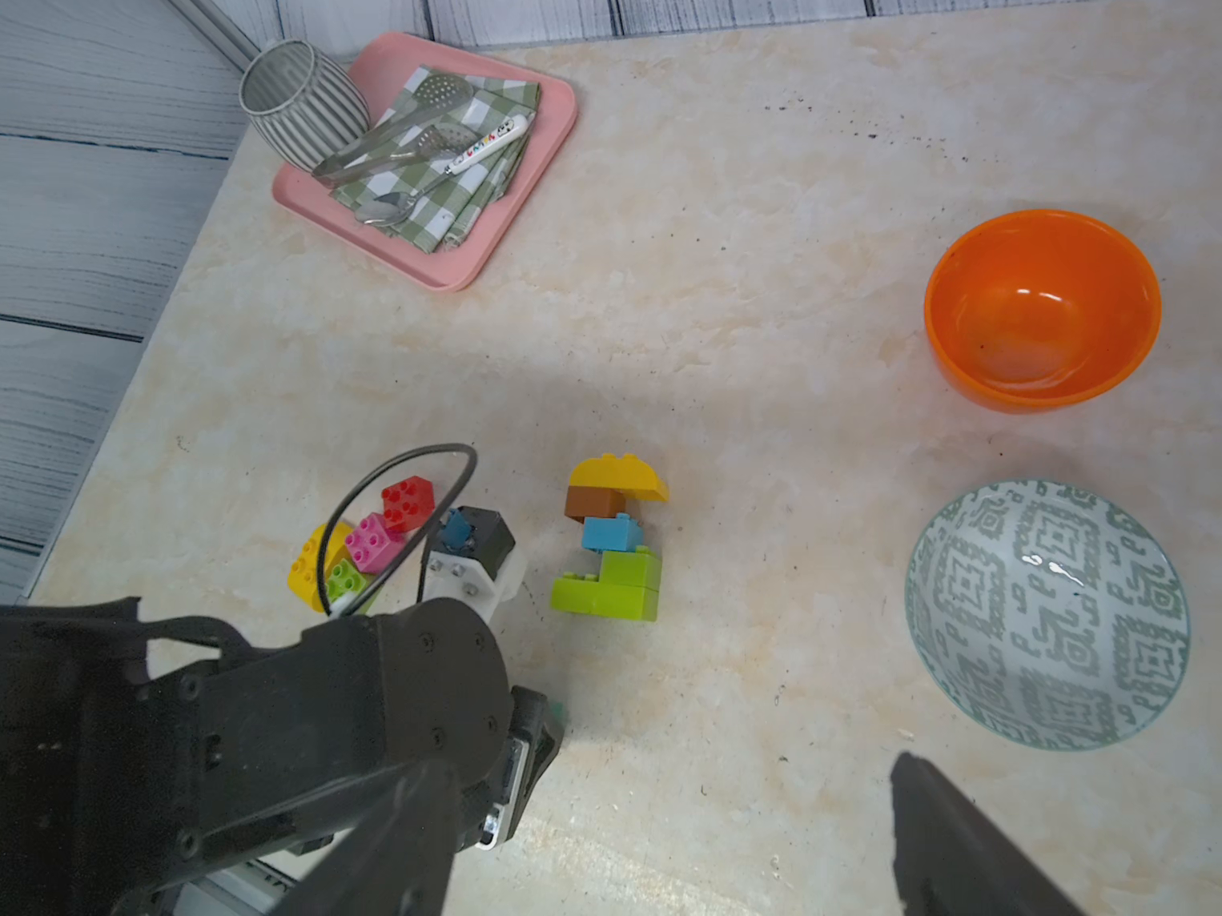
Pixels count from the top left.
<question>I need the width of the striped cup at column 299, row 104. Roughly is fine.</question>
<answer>9 cm wide.</answer>
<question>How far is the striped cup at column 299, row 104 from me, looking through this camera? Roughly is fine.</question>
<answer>The striped cup at column 299, row 104 sits about 48 cm away.</answer>
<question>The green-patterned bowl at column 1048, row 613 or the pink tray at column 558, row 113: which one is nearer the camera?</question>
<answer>That's the green-patterned bowl.</answer>
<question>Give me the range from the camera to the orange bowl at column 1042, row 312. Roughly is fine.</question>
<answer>31 cm, roughly.</answer>
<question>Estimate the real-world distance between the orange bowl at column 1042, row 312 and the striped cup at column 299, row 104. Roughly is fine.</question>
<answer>Close to 61 cm.</answer>
